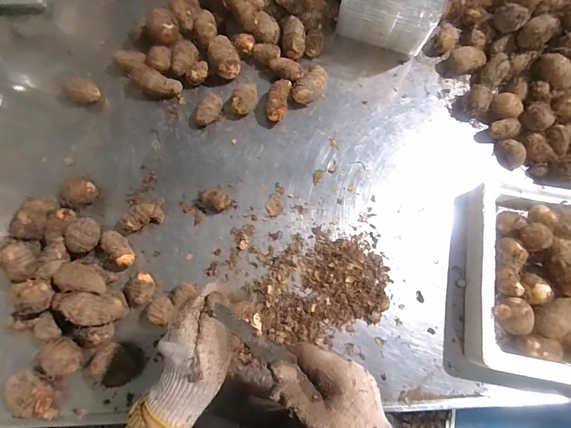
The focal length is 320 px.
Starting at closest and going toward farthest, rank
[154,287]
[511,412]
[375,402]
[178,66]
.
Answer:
[375,402]
[154,287]
[178,66]
[511,412]

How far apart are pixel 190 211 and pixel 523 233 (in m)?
0.535

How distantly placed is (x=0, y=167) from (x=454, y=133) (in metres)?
0.853

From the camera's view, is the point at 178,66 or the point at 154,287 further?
the point at 178,66

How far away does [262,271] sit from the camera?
537 millimetres

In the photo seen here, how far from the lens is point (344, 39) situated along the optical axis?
2.143 feet

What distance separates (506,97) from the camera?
576 mm

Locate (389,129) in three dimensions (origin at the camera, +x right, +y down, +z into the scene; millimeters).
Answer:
(197, -160, 606)

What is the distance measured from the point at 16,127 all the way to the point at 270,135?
49.7 centimetres

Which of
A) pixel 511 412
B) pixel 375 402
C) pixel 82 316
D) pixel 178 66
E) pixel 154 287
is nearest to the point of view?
pixel 375 402

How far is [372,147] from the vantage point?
1.946 ft

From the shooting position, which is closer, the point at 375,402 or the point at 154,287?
the point at 375,402

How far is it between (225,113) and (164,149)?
0.439ft

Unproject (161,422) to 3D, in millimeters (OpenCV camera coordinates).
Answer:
(-115, 193, 296)

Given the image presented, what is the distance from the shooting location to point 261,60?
0.620 meters

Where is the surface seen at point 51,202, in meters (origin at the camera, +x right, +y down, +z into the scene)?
(-0.391, -0.020, 0.534)

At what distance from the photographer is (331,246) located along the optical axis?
54.3cm

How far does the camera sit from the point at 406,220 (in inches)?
22.17

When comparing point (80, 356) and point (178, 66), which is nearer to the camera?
point (80, 356)

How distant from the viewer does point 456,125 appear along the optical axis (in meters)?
0.608

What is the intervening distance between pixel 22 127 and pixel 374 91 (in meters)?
0.688

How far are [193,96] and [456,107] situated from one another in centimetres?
50.7

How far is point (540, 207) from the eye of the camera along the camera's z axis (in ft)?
1.614
